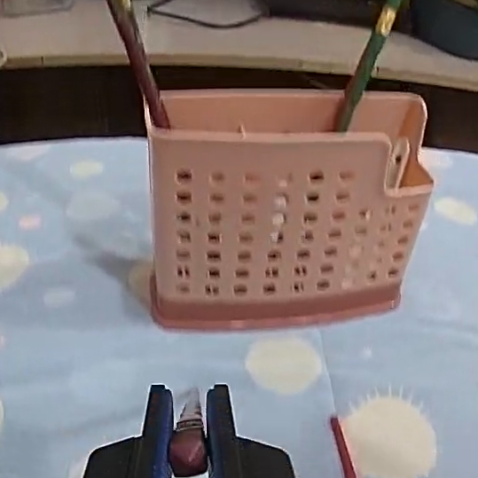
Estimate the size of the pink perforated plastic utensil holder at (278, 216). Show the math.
Actual span ≈ 16.1 cm
Edges: (288, 91), (294, 326)
Span in the image = √((294 - 288)² + (326 - 91)²) = 235 px
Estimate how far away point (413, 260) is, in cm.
43.4
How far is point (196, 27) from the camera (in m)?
0.81
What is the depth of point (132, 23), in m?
0.29
